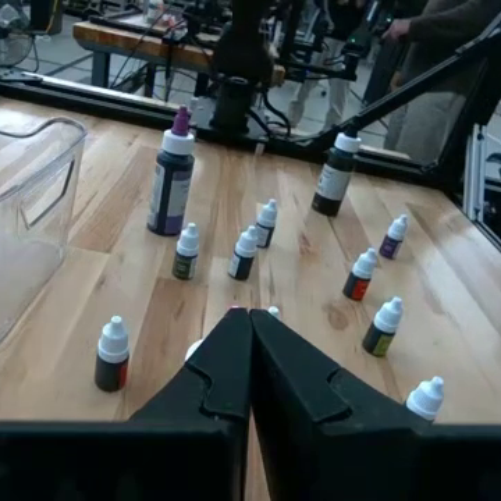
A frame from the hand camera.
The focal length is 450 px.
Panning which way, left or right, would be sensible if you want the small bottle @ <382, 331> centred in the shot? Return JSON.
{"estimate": "right"}

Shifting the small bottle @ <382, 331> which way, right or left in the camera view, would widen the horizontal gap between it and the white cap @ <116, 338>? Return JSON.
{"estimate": "right"}

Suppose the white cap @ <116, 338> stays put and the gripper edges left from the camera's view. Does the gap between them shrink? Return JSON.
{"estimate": "yes"}

